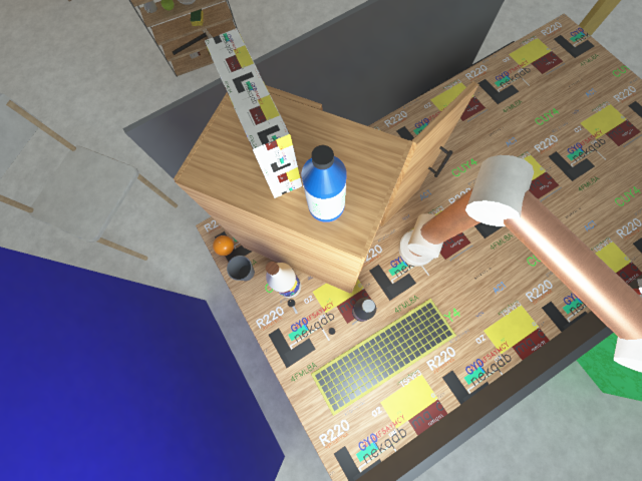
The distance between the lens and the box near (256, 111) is 45.6 cm.
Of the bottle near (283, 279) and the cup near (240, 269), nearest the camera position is the bottle.
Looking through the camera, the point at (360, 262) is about 57.8 cm away.
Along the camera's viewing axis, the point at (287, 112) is 64.6 cm out.
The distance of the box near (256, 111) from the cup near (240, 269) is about 68.8 cm.
